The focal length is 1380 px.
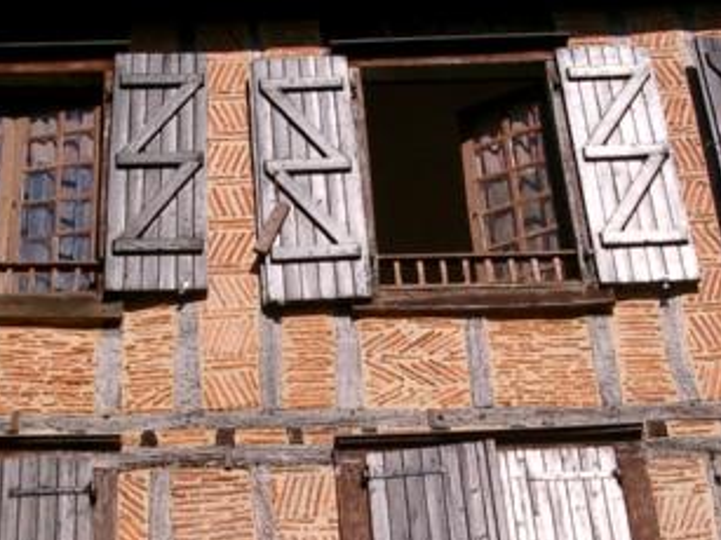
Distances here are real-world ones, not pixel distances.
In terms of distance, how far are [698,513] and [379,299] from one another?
2.06m

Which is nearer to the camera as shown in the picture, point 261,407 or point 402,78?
point 261,407

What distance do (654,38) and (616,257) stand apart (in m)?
1.79

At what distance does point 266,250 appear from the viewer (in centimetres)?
765

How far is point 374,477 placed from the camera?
22.8 feet

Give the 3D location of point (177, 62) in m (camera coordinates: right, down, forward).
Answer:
(-1.11, -1.27, 8.54)

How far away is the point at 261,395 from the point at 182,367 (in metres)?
0.46

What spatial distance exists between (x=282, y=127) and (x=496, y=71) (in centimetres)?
145

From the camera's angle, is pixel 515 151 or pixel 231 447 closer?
pixel 231 447

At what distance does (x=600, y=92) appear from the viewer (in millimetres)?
8360

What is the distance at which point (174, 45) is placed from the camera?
8.70 meters

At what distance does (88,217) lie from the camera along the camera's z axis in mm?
8121

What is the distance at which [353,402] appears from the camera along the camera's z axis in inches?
284

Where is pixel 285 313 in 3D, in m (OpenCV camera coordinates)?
(-0.41, 0.24, 7.51)

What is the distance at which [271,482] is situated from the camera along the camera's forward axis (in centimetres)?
696

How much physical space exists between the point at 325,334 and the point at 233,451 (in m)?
0.84

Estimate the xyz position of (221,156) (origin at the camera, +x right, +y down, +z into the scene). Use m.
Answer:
(-0.81, -0.67, 8.17)

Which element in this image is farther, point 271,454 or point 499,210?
point 499,210

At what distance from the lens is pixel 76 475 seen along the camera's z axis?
696 cm

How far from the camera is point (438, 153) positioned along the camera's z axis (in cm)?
1132

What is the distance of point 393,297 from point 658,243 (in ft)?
5.04
